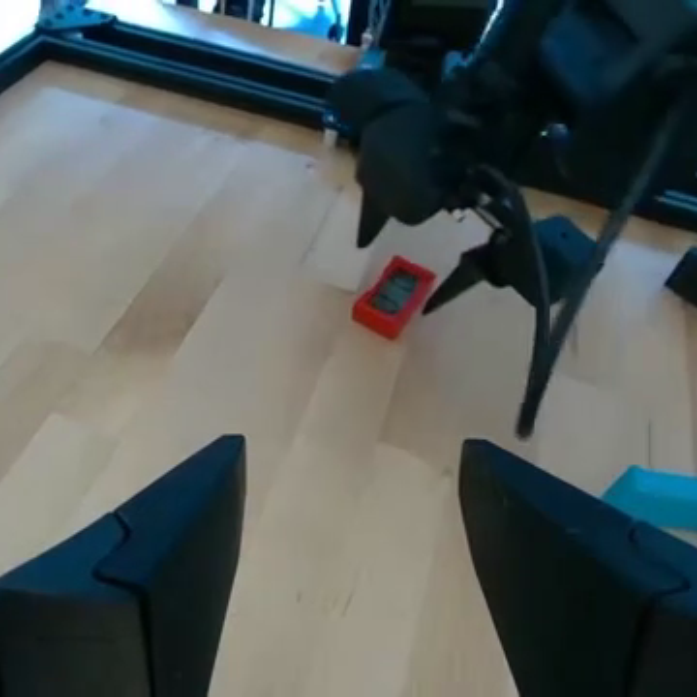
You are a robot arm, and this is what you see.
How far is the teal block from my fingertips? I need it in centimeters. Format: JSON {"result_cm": 30.8}
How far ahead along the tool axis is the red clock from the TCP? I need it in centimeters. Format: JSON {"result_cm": 32.7}
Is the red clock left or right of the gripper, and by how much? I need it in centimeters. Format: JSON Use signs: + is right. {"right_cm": 5.8}
